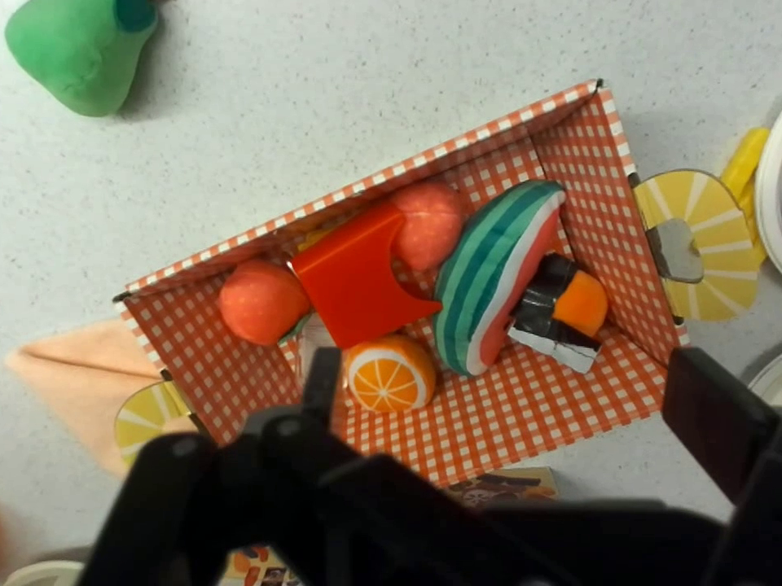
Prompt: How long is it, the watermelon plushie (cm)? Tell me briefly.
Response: Approximately 12.7 cm.

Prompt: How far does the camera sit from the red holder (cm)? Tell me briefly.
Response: It's roughly 34.9 cm from the lens.

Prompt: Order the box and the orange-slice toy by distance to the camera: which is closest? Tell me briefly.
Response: the box

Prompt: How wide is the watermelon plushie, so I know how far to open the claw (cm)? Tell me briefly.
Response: 4.7 cm

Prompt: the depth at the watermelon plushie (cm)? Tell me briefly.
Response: 34.3 cm or so.

